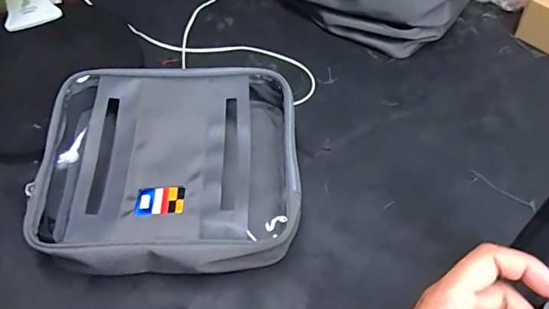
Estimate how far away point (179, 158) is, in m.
0.466
